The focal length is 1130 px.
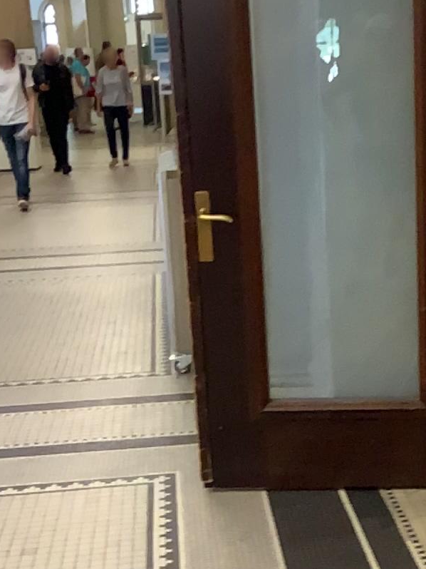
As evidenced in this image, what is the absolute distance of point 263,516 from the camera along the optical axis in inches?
149

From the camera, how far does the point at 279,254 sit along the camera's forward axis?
13.4 feet

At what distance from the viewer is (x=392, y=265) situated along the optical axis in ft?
13.2

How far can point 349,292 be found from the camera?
4.09 meters

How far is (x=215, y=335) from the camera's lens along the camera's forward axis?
12.8 feet

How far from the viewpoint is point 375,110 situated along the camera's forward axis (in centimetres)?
391

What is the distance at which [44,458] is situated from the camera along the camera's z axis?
4.52 meters

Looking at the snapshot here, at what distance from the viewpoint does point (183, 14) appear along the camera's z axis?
3.74 meters

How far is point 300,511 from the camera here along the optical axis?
12.5ft
